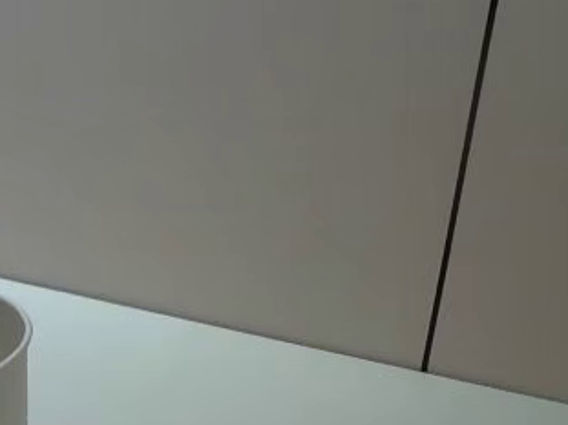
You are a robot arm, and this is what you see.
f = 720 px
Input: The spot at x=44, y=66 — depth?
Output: 51.9 cm.
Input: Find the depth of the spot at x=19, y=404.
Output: 34.4 cm.
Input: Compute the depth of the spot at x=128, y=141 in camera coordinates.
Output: 52.2 cm.
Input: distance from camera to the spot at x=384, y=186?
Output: 47.4 cm.
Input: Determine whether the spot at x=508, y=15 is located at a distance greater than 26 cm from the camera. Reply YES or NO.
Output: YES.
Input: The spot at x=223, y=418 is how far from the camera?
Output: 46.4 cm.
